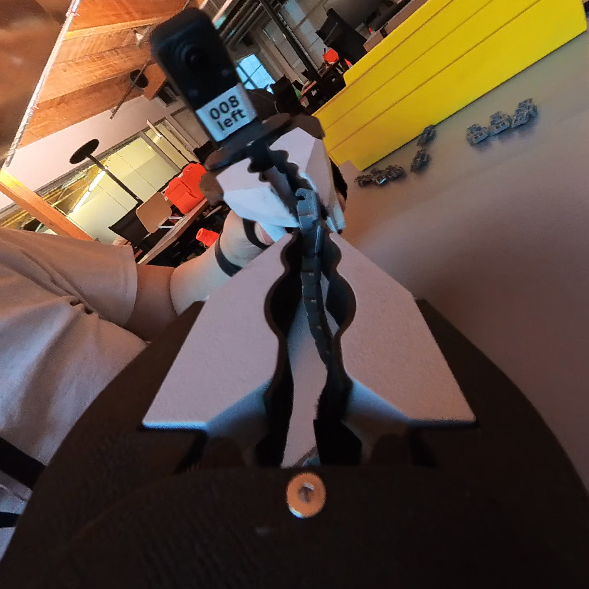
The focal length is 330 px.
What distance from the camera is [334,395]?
8.1 centimetres

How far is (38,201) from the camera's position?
4.282 metres

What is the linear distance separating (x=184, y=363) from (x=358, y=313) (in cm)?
4.5

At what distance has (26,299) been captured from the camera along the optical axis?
1.106 ft

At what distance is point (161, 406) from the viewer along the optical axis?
0.234 feet

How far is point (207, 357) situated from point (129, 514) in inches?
1.29

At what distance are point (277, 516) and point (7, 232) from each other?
0.457 metres

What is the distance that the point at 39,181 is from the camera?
15.810 ft

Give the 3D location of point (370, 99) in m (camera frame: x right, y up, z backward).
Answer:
(0.091, 0.231, -0.369)

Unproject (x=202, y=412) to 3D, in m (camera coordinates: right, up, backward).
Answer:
(-0.018, -0.023, -0.069)

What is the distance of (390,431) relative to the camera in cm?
6.8

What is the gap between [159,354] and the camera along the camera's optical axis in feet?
0.270

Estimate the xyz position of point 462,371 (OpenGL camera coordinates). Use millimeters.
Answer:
(37, -17, -74)

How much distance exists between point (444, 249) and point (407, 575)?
8.10 inches

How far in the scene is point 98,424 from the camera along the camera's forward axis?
6.9cm

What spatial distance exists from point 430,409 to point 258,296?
52 millimetres

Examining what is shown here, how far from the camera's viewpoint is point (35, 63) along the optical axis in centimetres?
331.5

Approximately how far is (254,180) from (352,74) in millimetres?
481
